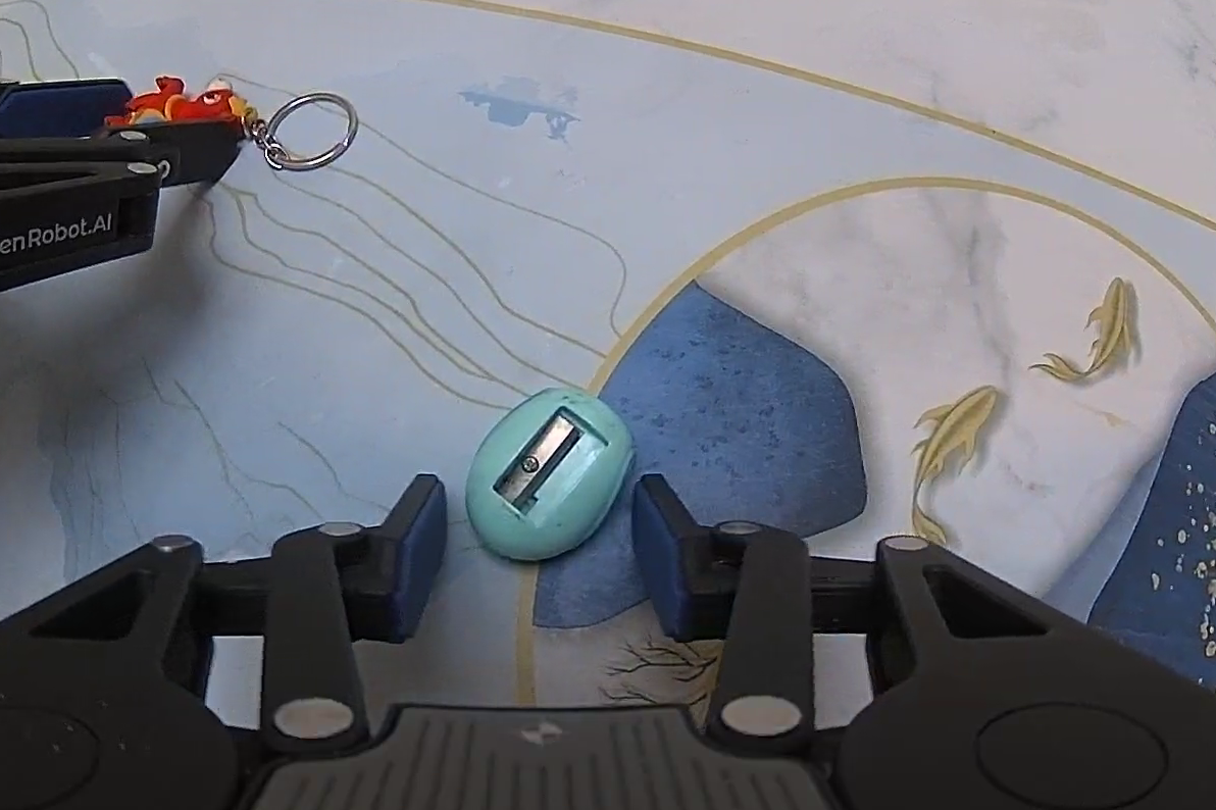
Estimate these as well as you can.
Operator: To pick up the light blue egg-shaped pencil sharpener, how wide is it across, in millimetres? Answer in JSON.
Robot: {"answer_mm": 30}
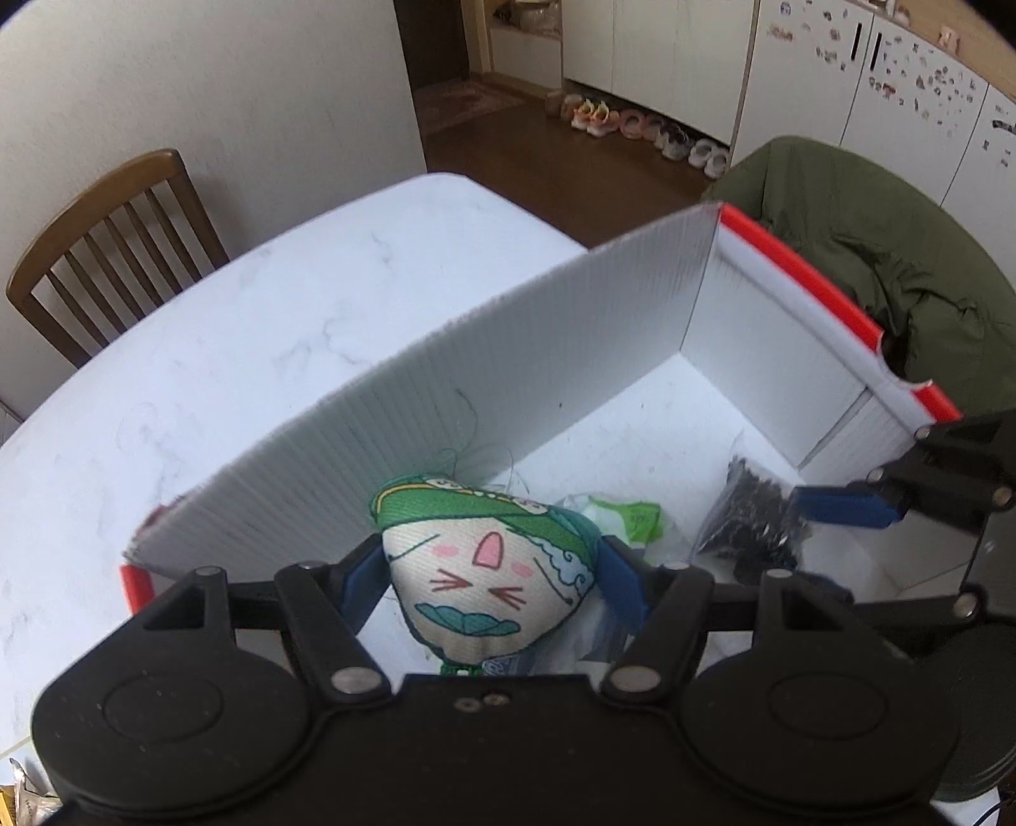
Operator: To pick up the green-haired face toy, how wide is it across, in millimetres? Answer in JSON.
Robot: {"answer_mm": 60}
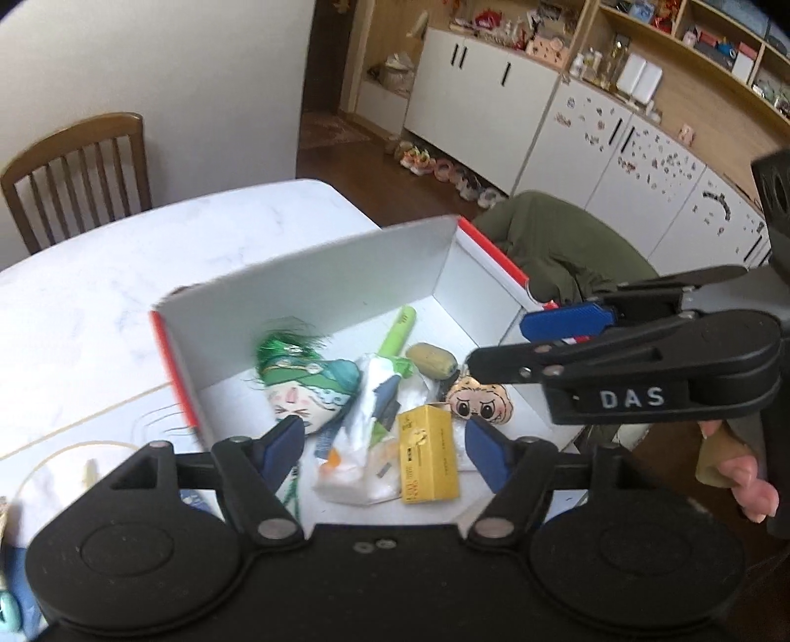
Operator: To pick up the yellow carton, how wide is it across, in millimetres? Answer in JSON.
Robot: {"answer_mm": 40}
